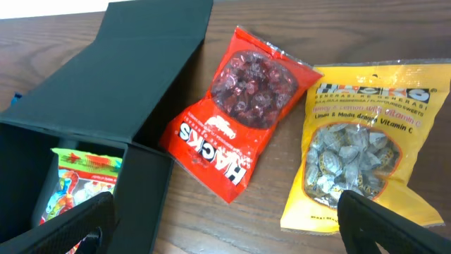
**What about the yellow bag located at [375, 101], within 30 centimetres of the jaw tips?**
Yes.

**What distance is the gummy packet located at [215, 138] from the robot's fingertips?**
About 0.140 metres.

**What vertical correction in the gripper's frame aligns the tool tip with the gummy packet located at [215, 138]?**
Down: 0.037 metres.

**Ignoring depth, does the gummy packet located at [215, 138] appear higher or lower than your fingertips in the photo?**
Higher.

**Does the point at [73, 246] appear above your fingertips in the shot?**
No.

